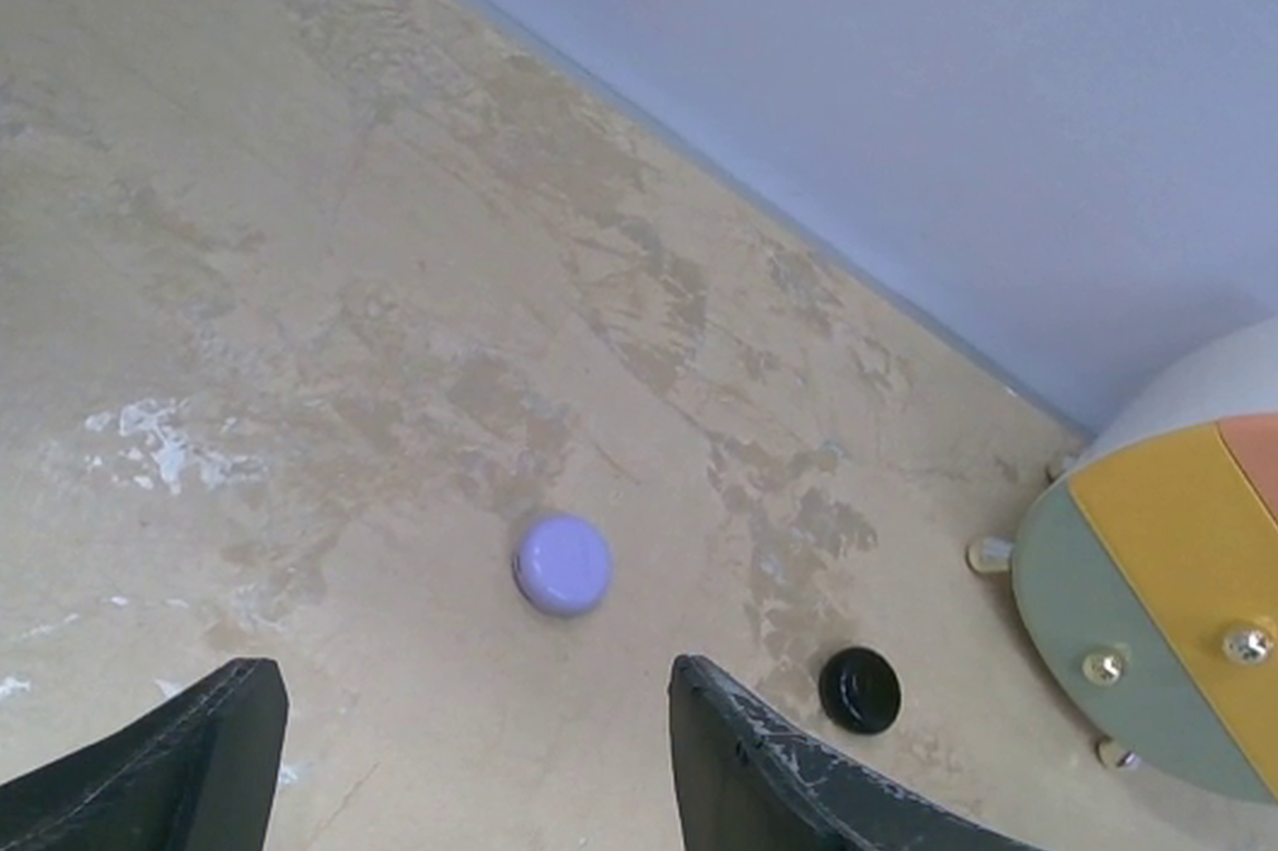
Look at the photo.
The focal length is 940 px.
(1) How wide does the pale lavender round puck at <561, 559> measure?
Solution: 0.048m
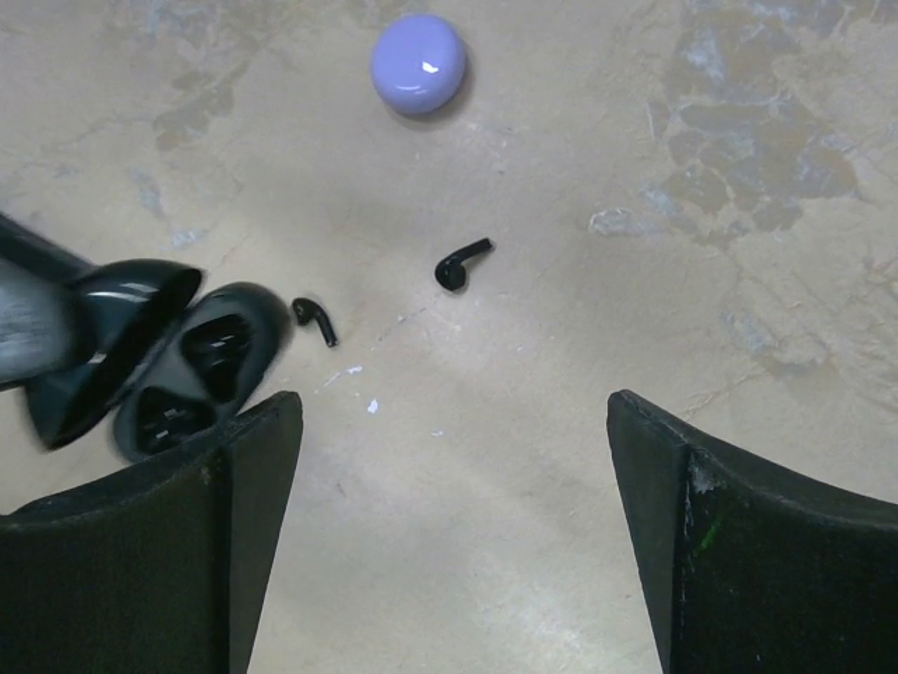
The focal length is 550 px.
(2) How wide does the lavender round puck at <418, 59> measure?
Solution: 0.047m
